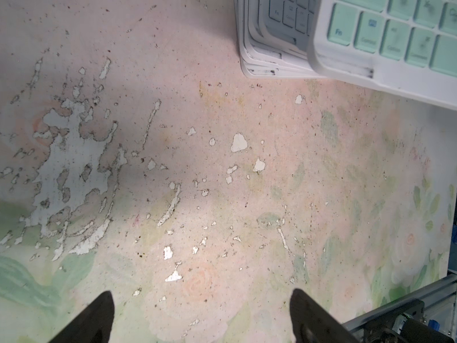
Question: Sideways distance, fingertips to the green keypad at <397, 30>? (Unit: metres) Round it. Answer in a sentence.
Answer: The lateral move that lines the hand up with the green keypad at <397, 30> is 0.11 m right.

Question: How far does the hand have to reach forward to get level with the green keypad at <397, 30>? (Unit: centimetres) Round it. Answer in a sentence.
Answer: Counting only the direction the gripper points, the green keypad at <397, 30> is ahead of the jaw tips by 7 cm.

